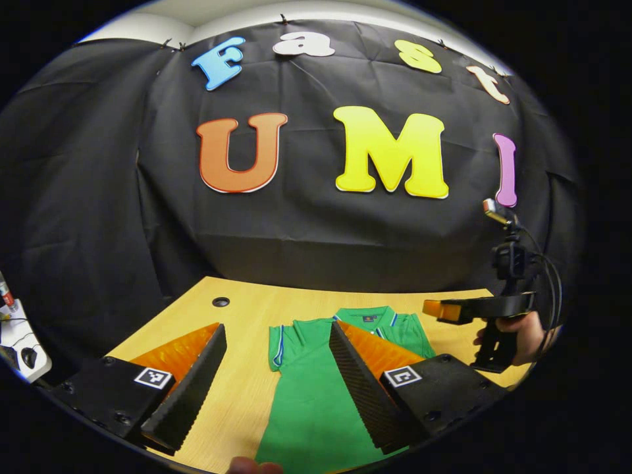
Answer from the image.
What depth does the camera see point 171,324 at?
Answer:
roughly 39 centimetres
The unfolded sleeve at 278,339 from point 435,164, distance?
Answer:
roughly 69 centimetres
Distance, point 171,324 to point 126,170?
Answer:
roughly 60 centimetres
